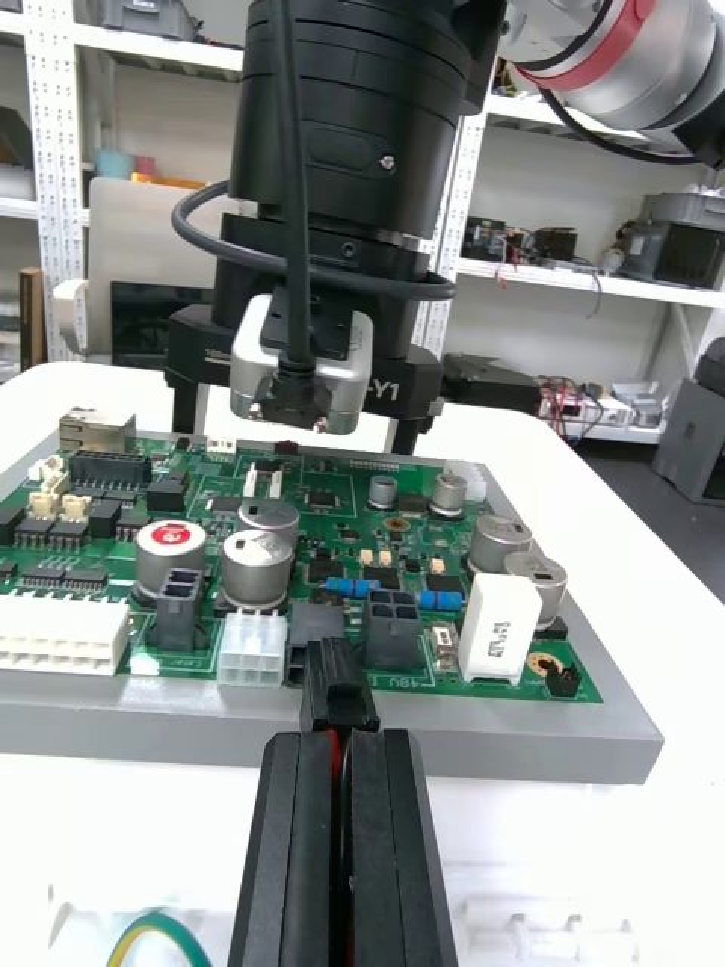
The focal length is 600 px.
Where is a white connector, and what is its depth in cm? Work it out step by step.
Location: (62, 635)
Opposite edges: (61, 672), (66, 598)
Size in pixels = √((66 - 61)² + (672 - 598)²) = 74 px
Actual size ≈ 1.6 cm
Distance = focal length · actual size / size in pixels = 600 · 1.6 / 74 = 13.0 cm
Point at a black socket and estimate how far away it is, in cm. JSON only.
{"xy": [316, 623], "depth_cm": 13.2}
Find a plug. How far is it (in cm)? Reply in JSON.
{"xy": [336, 698], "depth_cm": 10.8}
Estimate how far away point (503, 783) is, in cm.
13.3
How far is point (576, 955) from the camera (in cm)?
14.3
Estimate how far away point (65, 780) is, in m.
0.126
